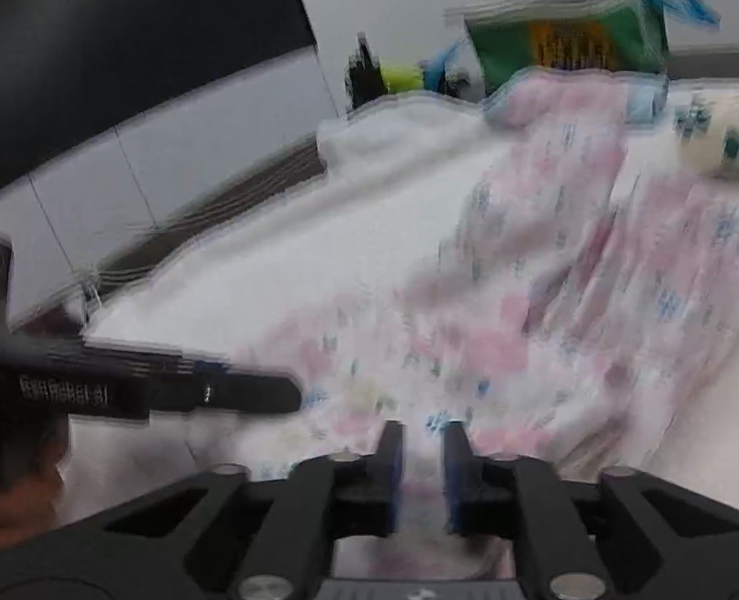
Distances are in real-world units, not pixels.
Query: how far is it the spot at 234,137 to the spot at 564,525
Tell me briefly.
Result: Best guess: 244 centimetres.
Query: Could you work out the distance between the spot at 5,64 and the spot at 116,136? Tell me briefly.
Result: Looks like 61 centimetres.
Query: Guess how far the spot at 5,64 is from the lens. Answer in a sentence.
Result: That's 136 centimetres.
Query: Compare the depth of the spot at 99,149 and the spot at 301,77; which is closer to the camera? Answer in a sentence.
Result: Pretty sure it's the spot at 99,149.
Query: Need the closer of the spot at 116,136 and the spot at 234,137 to the camera. Answer in a sentence.
Result: The spot at 116,136 is closer to the camera.
